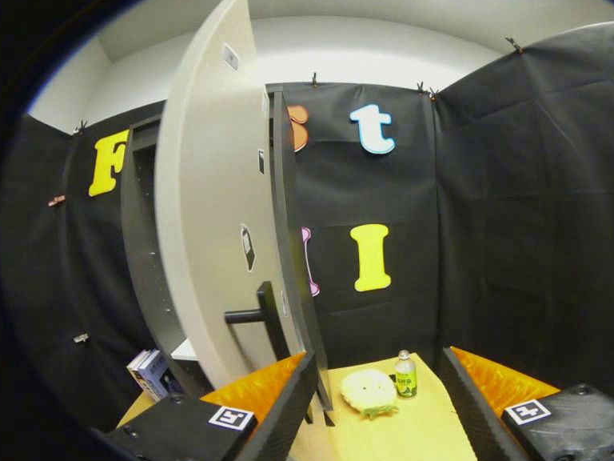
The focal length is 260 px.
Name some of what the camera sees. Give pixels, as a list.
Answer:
- dark bar handle (257,317)
- slipper (369,393)
- light wooden table (396,458)

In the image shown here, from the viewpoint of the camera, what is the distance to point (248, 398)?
91 mm

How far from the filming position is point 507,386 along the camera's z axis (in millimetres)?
65

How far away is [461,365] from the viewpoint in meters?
0.098

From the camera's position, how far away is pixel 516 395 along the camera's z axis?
56mm

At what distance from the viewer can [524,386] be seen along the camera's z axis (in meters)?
0.060

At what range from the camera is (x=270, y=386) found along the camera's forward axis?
10.4cm

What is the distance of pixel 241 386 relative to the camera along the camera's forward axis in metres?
0.101

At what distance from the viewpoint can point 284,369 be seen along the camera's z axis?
0.409 ft
